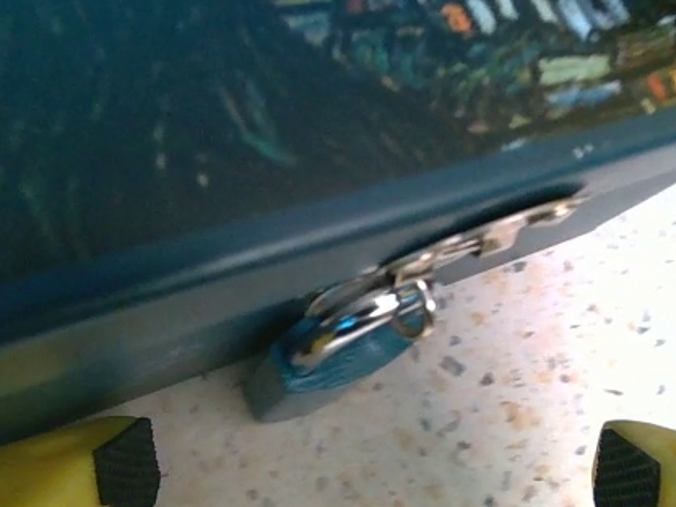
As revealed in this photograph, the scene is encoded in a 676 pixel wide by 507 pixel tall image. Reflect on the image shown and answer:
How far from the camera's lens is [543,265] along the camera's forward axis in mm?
139

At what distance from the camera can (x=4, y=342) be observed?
0.106ft

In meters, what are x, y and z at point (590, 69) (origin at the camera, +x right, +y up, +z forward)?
(0.021, 0.015, 0.050)

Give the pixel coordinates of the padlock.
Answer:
(332, 350)

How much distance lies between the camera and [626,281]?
14.5cm

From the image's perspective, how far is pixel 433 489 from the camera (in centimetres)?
11.4

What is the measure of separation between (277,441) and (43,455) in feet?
0.129

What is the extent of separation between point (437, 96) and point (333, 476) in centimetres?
8.2

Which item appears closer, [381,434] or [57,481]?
[57,481]

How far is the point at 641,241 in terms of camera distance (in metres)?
0.150

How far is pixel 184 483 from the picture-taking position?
10.2 centimetres

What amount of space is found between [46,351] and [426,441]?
3.60 inches

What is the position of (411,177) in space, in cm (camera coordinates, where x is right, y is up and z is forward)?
(0.5, 0.5, 4.2)

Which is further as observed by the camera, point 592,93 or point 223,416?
point 223,416

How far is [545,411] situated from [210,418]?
2.59 inches

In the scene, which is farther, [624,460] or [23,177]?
[624,460]

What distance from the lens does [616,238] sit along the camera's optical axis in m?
0.148

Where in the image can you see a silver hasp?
(494, 238)

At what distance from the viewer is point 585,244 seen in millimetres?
145
